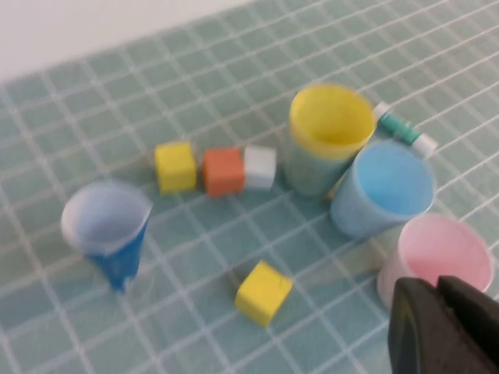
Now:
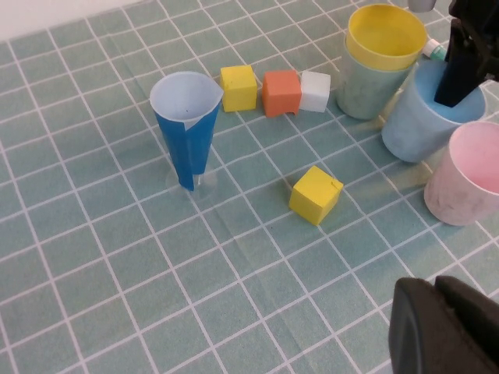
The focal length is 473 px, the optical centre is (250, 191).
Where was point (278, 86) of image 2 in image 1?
[219, 167]
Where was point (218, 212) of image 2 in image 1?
[154, 316]
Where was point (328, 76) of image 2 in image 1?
[274, 151]
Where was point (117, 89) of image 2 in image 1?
[37, 168]
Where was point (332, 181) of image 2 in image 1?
[281, 282]
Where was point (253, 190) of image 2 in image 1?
[194, 285]
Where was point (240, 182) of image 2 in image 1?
[180, 276]
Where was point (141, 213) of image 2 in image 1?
[63, 324]
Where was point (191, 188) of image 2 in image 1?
[122, 291]
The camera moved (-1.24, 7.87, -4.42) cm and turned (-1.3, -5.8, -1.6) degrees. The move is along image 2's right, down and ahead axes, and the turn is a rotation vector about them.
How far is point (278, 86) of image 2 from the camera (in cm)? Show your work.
Same point in image 1: (219, 167)
Lens distortion: small
Corrected for the turn = (219, 167) rotated by (1.3, 5.8, 1.6) degrees = (268, 156)
Parallax in y = 156 - 86 = 70 px
Pixels from centre = 156 - 191 = -35 px
Depth = (focal length · move down - pixels from centre · move ahead) / parallax = (473 · 7.87 - (-35) · (-4.42)) / 70 = (3722.51 - 154.7) / 70 = 3567.81 / 70 = 51.0 cm
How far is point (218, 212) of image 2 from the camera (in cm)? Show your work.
Same point in image 1: (154, 316)
Lens distortion: small
Corrected for the turn = (154, 316) rotated by (1.3, 5.8, 1.6) degrees = (200, 301)
Parallax in y = 301 - 212 = 89 px
Pixels from centre = 301 - 191 = 110 px
Depth = (focal length · move down - pixels from centre · move ahead) / parallax = (473 · 7.87 - 110 · (-4.42)) / 89 = (3722.51 - (-486.2)) / 89 = 4208.71 / 89 = 47.3 cm
